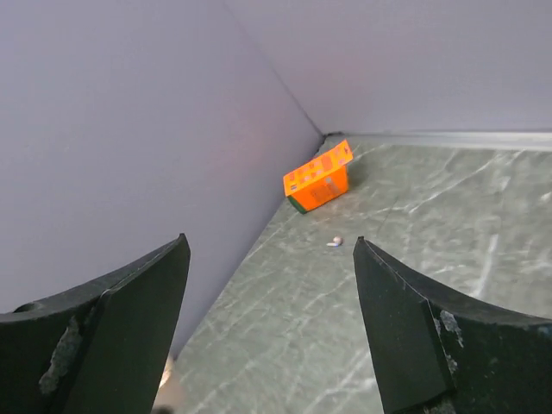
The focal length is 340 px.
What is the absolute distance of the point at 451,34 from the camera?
0.511 meters

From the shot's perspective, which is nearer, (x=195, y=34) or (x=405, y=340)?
(x=405, y=340)

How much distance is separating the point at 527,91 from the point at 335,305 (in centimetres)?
45.5

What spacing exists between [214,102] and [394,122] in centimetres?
39.2

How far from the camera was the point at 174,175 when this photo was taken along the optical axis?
68.7cm

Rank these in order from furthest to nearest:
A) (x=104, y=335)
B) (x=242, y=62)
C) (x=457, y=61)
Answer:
(x=242, y=62), (x=457, y=61), (x=104, y=335)

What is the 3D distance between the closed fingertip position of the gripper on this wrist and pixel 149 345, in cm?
6.2

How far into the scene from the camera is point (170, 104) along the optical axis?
0.660 metres

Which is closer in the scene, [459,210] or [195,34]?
[459,210]

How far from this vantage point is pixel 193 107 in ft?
2.268

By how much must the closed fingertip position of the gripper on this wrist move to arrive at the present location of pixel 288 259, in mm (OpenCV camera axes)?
(18, 93, 555)

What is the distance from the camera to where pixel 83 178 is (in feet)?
1.908

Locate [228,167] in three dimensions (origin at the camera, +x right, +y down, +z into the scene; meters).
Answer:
(-0.120, -0.084, 0.765)

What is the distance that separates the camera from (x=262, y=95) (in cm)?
79.3

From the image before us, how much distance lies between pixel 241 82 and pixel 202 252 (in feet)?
1.273

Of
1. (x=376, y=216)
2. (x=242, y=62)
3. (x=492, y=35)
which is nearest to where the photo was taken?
(x=492, y=35)

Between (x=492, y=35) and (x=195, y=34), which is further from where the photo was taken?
(x=195, y=34)

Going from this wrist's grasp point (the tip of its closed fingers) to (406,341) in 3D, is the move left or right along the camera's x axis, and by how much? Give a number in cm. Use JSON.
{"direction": "right", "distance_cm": 3.7}

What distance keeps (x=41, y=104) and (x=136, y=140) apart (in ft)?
0.498

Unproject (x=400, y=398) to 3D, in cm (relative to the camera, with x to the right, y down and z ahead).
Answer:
(3.2, 5.2, 9.0)

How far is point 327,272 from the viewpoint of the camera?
62.4 centimetres

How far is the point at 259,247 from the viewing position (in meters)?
0.783

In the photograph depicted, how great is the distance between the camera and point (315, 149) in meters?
0.932

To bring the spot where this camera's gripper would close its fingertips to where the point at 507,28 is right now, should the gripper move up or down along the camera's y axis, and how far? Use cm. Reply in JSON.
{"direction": "up", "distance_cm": 26.2}

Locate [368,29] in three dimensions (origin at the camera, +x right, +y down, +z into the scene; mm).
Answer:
(150, -304, 583)

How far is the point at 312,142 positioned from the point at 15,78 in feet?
2.097

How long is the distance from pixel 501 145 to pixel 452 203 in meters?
0.139
